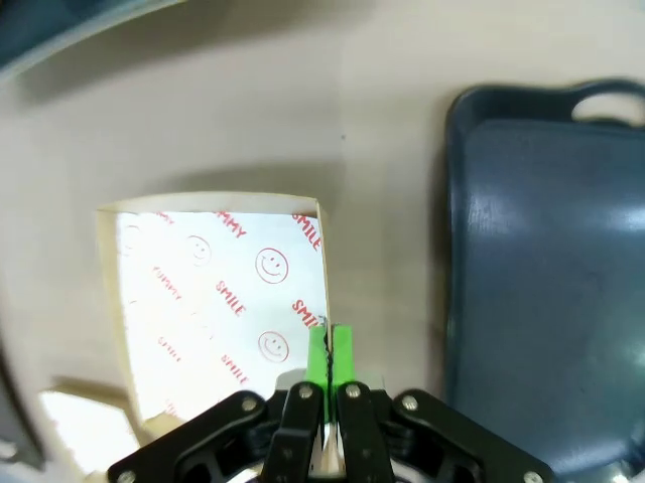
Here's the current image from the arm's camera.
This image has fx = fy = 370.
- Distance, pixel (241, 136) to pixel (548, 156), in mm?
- 211 mm
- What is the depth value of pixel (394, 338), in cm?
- 25.6 cm
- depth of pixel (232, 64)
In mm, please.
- 224 mm
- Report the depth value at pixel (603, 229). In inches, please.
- 8.6 in
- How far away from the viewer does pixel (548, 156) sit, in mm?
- 213 mm
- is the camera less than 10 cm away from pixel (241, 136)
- No
